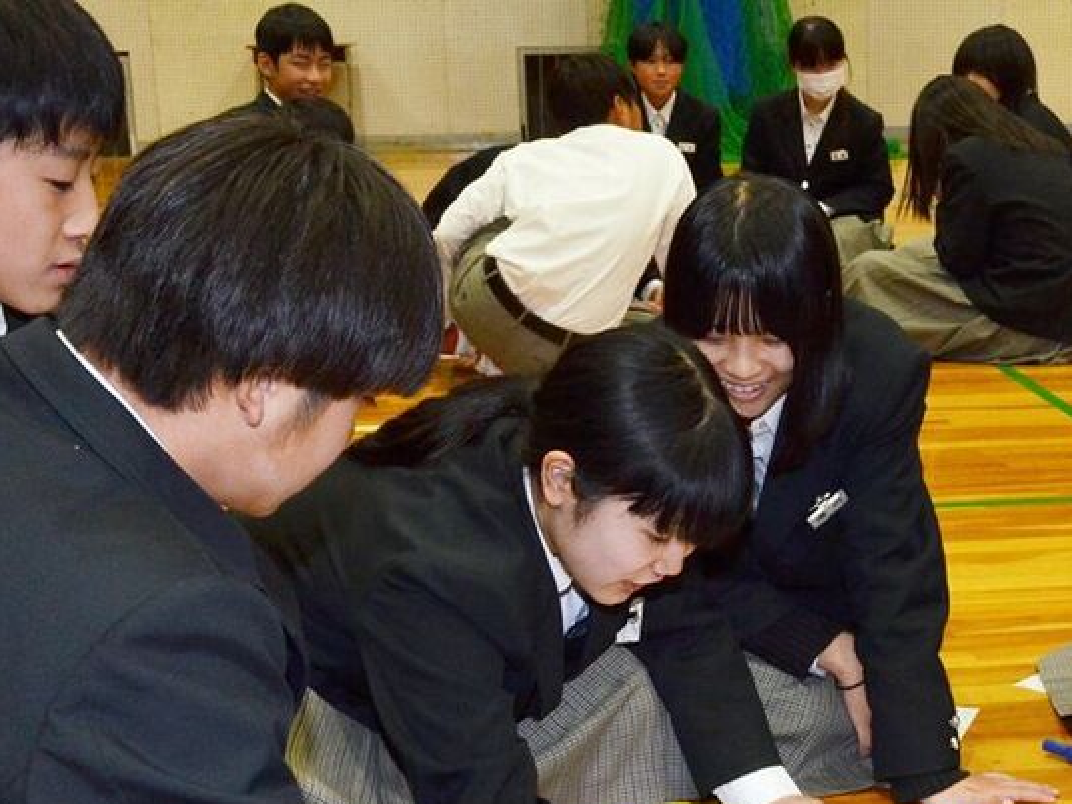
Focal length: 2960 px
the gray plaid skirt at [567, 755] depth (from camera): 3.339 m
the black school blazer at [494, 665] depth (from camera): 3.079 m
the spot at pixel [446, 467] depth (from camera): 3.148 m
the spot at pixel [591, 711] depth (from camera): 3.361 m
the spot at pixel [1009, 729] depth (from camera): 3.751 m
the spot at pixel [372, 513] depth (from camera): 3.133 m
